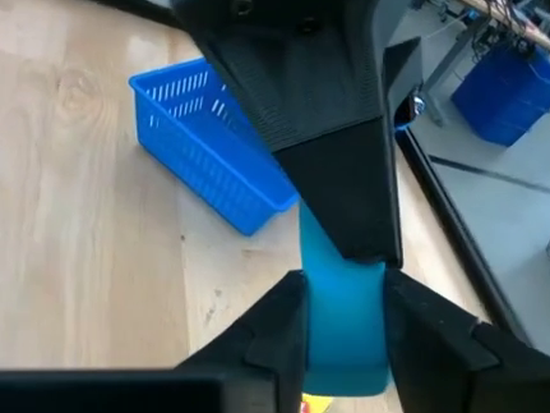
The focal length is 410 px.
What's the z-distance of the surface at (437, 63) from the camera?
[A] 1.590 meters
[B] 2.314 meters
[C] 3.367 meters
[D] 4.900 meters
C
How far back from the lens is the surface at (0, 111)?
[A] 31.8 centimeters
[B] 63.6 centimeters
A
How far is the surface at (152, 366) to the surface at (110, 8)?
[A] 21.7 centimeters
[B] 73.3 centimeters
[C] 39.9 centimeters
C
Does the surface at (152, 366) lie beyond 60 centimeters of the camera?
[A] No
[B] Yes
A
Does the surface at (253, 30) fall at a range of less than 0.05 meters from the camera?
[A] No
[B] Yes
A
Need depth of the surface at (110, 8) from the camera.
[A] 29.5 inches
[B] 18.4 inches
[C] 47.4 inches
B
